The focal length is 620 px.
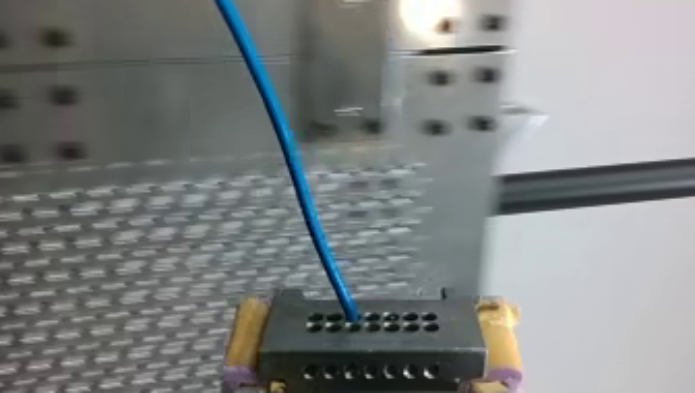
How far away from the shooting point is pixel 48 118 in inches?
13.72

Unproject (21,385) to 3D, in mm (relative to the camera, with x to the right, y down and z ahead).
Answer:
(-206, 120, 396)

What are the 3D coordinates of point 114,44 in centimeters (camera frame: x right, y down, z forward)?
(-12.4, -8.1, 34.2)

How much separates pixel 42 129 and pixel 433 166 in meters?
0.227

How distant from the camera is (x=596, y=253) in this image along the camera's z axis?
49.1 centimetres

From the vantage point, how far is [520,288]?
49.0 cm

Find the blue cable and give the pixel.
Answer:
(288,152)

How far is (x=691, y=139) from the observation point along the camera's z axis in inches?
18.66

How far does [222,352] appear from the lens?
0.413 metres

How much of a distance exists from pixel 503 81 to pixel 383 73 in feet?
0.254

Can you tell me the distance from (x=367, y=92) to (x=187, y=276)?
0.160 m

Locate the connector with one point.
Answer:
(375, 342)

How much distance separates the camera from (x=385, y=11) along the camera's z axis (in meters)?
0.356

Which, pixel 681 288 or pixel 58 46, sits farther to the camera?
pixel 681 288

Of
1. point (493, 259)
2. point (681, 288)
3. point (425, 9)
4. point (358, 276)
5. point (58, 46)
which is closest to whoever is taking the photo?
point (58, 46)

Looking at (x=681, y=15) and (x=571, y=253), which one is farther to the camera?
(x=571, y=253)

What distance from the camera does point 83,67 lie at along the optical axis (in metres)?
0.344

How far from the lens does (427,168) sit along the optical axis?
15.60 inches

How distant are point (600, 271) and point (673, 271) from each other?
67 mm
